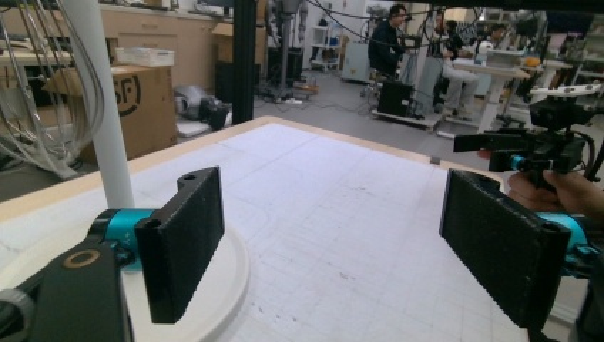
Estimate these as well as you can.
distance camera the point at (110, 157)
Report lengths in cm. 23.3 cm.
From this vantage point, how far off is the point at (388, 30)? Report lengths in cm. 343.7 cm.
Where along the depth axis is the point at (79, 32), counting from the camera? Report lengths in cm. 20.0 cm.
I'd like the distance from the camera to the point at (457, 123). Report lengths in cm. 373.4 cm.
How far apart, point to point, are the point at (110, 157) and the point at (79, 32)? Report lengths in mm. 87 mm.
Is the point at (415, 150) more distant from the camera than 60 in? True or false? True.
